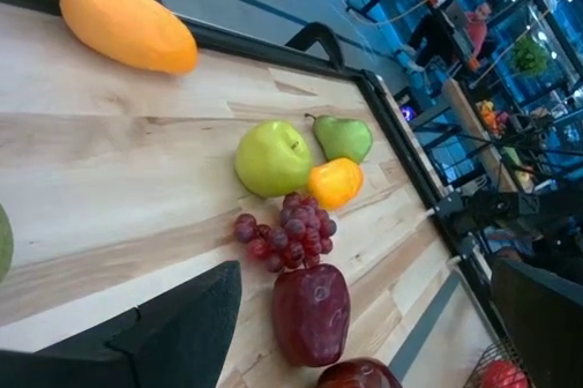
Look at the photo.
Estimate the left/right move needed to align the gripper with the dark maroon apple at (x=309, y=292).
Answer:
Left by 2.9 centimetres.
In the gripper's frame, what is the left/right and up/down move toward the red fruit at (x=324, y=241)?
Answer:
Left by 1.8 centimetres and down by 10.0 centimetres.
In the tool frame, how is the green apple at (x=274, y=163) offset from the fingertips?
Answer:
Left by 6.7 centimetres, down by 2.4 centimetres and forward by 25.7 centimetres.
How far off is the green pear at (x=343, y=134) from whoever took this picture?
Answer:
About 51.2 centimetres.
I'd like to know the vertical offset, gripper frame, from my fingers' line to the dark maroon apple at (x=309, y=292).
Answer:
Down by 11.0 centimetres.
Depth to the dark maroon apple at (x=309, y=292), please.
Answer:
About 30.3 centimetres.
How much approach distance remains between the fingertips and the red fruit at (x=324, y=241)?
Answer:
About 24.4 centimetres.
